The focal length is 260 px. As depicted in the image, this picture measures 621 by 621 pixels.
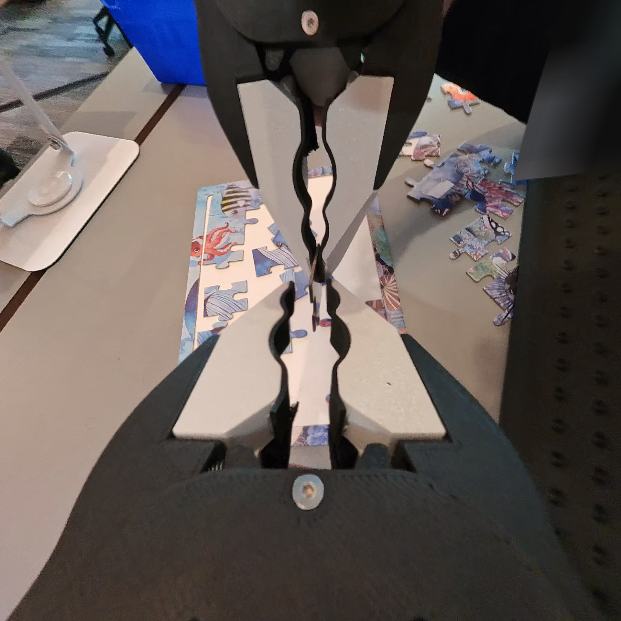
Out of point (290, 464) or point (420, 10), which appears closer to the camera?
point (420, 10)

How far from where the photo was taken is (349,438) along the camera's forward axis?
7.3cm

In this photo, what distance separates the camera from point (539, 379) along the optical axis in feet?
0.622

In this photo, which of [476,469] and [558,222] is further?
[558,222]

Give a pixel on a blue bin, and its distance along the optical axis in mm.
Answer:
[161,40], 368 mm

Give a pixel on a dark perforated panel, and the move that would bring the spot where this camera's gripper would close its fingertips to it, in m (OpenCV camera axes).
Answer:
[564,336], offset (0.190, 0.035, 0.044)

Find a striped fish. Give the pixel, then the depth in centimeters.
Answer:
(235,205), 31.4 centimeters

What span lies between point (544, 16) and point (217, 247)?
0.298 meters

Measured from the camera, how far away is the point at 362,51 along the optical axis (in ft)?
0.329

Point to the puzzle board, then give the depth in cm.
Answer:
(198, 302), 27.3 cm

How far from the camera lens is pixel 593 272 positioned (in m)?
0.209

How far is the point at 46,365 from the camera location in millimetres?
270

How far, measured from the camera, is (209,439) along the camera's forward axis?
0.204ft

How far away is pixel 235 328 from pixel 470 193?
0.297m

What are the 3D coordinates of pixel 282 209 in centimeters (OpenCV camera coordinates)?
(-1.5, -5.2, 13.5)

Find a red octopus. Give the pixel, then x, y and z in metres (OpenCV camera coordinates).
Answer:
(215,243), at (-0.108, -0.076, 0.296)

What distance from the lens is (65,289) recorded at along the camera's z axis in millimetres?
303

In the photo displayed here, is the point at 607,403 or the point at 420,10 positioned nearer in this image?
the point at 420,10

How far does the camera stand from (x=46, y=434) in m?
0.243

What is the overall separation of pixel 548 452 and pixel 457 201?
23.2 cm

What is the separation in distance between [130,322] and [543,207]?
0.421m

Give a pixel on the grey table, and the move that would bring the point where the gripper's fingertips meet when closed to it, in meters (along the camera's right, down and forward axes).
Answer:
[101,302], offset (-0.233, 0.007, 0.138)

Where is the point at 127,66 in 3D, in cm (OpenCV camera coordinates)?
(-33.0, -44.2, 47.1)
